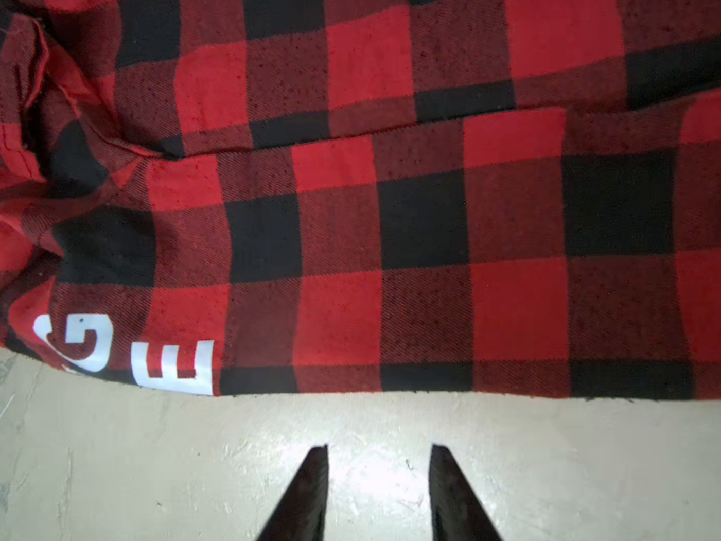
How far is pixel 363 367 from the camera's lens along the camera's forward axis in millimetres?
145

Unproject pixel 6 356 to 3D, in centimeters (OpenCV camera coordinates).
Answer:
(-21.8, 5.0, 22.6)

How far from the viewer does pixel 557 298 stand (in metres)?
0.131

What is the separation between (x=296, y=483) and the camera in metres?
0.079

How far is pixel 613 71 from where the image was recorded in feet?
0.411

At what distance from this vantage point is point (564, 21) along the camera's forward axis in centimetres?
12.9

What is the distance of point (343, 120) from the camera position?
0.158 meters

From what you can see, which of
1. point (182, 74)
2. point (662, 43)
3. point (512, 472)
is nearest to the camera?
point (662, 43)

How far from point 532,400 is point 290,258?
0.405 ft

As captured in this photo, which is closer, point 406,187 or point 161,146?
point 406,187

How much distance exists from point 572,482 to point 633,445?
0.094ft

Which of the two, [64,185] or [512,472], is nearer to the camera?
[512,472]

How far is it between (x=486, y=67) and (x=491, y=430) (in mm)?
144

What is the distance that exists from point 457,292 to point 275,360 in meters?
0.083

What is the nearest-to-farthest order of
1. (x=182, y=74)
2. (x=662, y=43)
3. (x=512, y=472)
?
(x=662, y=43)
(x=512, y=472)
(x=182, y=74)

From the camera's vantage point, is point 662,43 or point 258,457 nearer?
point 662,43

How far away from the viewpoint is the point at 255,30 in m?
0.170

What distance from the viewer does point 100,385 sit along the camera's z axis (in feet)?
0.679

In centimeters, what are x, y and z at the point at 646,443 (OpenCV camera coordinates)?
(11.8, 6.7, 13.5)

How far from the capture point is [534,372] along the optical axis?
0.436ft

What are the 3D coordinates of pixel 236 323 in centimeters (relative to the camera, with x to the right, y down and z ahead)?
(-5.7, 2.3, 16.7)

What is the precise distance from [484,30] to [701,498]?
197mm

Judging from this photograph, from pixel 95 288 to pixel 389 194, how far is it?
5.74 inches
